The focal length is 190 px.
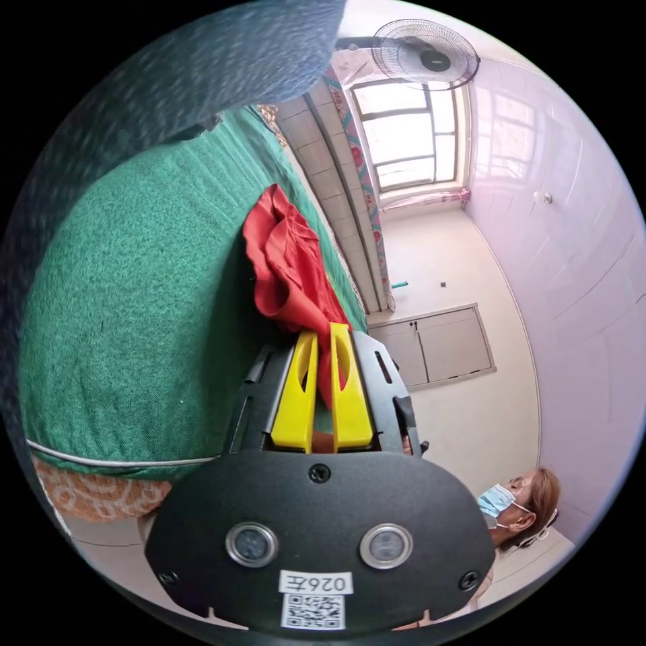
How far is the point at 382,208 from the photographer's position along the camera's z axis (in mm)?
4026

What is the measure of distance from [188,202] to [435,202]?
5.406 meters

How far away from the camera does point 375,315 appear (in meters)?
3.973

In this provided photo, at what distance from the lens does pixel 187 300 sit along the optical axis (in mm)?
193

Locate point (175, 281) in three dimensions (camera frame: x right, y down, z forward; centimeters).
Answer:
(-17.8, -5.8, 18.0)

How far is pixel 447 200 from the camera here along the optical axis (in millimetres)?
3499

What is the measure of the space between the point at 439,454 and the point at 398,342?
2360mm

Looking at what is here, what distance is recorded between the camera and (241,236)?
0.315 metres

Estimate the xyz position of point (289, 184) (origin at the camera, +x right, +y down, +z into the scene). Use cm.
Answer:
(-13.4, -53.9, 57.9)

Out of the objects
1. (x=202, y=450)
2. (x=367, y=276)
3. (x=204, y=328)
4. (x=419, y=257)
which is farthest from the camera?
(x=419, y=257)

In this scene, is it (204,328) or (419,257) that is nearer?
(204,328)

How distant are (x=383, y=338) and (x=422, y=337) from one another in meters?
0.790

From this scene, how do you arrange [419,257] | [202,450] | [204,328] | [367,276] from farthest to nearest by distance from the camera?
[419,257] > [367,276] > [204,328] > [202,450]

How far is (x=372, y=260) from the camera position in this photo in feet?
8.223

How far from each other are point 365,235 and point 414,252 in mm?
2616

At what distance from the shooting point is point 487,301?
3121mm

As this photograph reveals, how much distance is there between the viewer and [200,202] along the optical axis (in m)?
0.220

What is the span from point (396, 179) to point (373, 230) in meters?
3.186

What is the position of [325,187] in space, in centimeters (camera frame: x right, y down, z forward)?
(-0.5, -134.5, 150.3)

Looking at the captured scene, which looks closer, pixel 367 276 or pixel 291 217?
pixel 291 217

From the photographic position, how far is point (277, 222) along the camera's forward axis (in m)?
0.413

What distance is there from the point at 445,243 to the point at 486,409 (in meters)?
3.725

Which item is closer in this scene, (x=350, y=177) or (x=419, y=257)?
(x=350, y=177)
